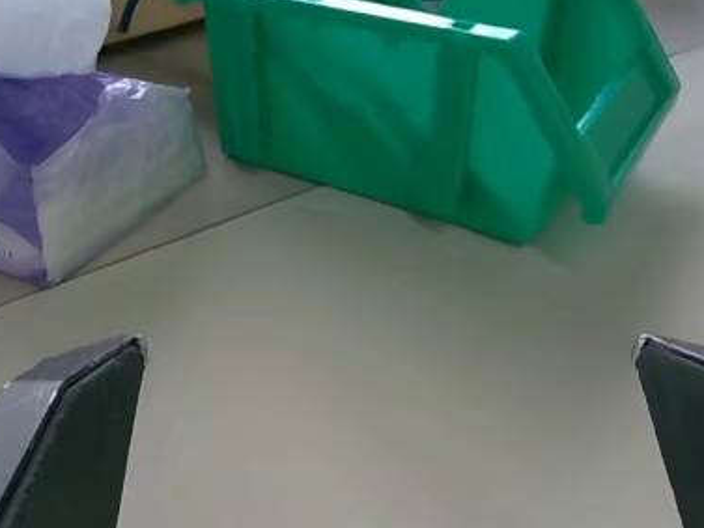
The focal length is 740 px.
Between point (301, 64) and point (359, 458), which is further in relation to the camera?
point (301, 64)

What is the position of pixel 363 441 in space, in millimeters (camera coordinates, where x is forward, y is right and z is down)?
(201, 3, 49)

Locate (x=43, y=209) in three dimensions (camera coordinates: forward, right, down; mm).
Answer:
(245, -103, -18)

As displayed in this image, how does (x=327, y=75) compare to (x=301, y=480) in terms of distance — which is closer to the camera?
(x=301, y=480)

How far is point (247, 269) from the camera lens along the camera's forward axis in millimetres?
266

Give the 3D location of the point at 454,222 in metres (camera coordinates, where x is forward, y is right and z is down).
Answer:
(0.287, 0.039, -0.015)

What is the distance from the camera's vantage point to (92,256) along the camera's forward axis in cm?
26.1

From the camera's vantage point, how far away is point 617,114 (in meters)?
0.28

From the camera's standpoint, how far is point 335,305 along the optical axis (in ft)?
0.81

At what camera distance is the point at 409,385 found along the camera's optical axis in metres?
0.22

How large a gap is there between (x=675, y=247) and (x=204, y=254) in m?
0.17

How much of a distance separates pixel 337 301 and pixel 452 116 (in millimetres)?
75

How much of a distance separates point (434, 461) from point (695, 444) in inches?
4.42

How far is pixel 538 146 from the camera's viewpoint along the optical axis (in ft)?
0.81

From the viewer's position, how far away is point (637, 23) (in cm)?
31.4

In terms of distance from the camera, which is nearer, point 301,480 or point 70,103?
point 301,480

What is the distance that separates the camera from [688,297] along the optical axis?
252mm

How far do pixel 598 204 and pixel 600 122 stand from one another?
3.7cm

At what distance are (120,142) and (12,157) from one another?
38 mm

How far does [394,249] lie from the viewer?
275 millimetres

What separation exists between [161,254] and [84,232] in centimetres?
3.0
